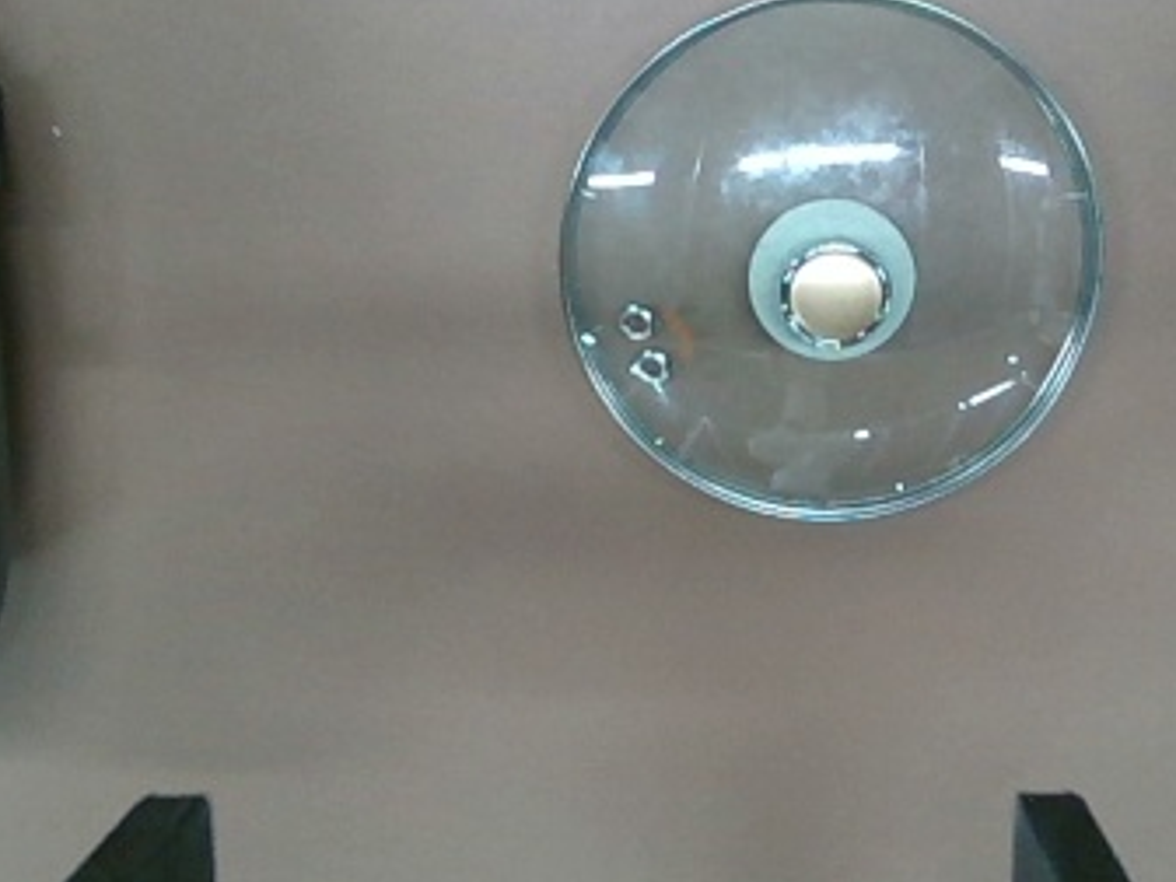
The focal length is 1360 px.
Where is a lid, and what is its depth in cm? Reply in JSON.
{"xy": [715, 334], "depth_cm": 60.7}
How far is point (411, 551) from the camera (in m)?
0.631
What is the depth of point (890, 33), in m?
0.577
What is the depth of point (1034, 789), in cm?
65.2
